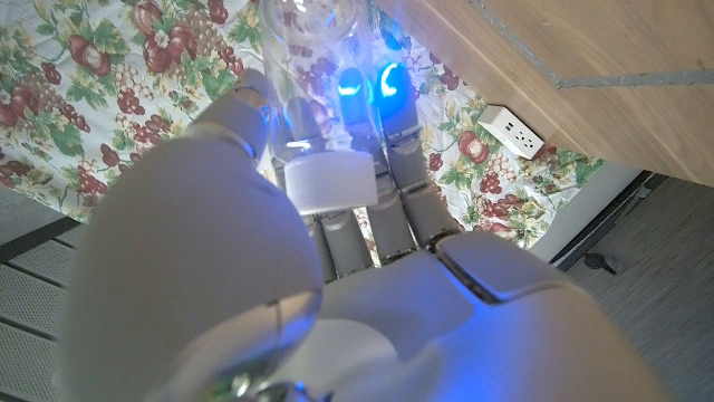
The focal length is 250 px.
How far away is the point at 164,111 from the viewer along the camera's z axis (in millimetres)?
596

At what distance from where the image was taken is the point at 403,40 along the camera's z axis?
57.0 centimetres

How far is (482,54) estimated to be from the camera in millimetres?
422

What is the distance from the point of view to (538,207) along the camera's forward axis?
655 mm

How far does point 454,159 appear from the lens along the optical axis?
651mm

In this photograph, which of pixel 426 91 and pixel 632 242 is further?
pixel 632 242

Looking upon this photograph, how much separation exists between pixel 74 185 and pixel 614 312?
2299 mm

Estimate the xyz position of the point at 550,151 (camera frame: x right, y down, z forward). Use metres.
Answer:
(0.499, -0.128, 0.625)

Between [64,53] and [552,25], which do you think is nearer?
[552,25]

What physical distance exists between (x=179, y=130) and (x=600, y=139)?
2.815ft

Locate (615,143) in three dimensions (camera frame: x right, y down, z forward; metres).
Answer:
(0.416, -0.092, 0.394)

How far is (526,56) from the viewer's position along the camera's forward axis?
346 millimetres

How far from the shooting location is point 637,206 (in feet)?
4.90

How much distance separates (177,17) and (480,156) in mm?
762

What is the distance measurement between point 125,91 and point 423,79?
0.70m

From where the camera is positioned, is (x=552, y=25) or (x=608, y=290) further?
(x=608, y=290)

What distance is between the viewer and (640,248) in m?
1.36
